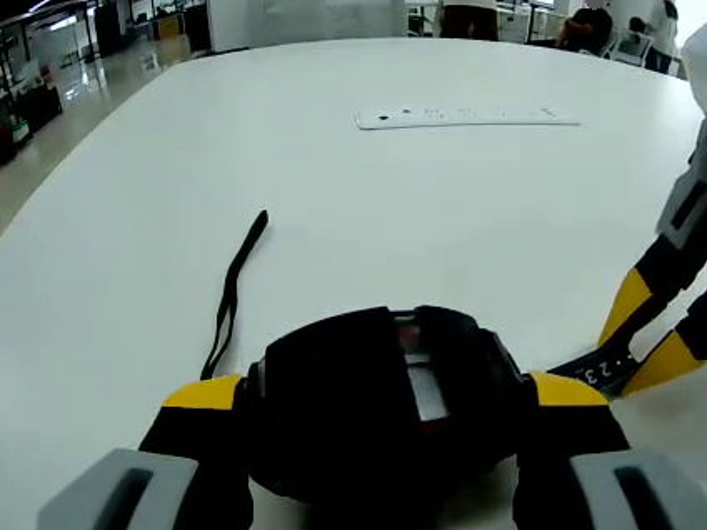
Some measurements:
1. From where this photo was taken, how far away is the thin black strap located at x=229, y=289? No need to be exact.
Approximately 20 cm
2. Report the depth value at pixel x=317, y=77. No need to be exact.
Approximately 52 cm
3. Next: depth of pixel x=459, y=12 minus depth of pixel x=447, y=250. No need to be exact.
Approximately 186 cm
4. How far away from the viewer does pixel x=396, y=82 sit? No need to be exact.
Approximately 49 cm
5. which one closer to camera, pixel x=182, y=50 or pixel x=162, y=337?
Pixel x=162, y=337
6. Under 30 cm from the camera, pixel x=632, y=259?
Yes
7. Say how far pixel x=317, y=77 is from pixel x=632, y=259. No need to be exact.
Approximately 52 cm
